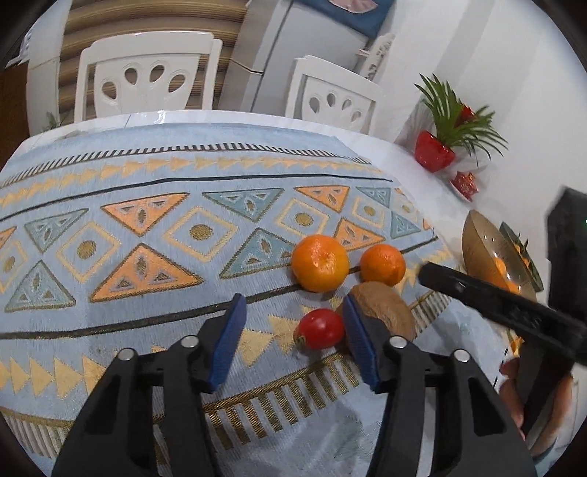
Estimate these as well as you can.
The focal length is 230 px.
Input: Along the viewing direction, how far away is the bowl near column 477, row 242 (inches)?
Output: 10.1 in
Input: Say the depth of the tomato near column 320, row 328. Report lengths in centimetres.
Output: 13.2 cm
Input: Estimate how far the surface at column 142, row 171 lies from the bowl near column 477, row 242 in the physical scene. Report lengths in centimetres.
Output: 43.9 cm
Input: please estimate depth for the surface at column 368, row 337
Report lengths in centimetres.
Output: 8.1 cm
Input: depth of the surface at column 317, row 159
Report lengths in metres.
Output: 0.321 m
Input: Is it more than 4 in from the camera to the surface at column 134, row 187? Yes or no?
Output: yes
